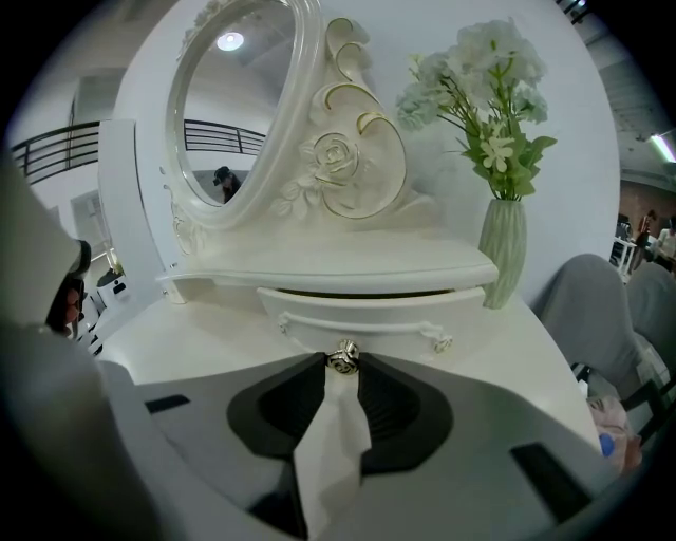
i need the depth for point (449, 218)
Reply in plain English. Looking through the camera, point (449, 218) is about 6.6 inches away.
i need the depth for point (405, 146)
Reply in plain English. Looking through the camera, point (405, 146) is about 5.7 inches away.
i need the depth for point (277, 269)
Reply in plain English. Looking through the camera, point (277, 269) is about 5.0 inches away.
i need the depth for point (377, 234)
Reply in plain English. Looking through the camera, point (377, 234) is about 7.7 inches away.
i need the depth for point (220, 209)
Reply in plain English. Looking through the camera, point (220, 209) is about 10.6 inches away.
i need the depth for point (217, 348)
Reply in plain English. Looking through the camera, point (217, 348) is about 7.1 inches away.
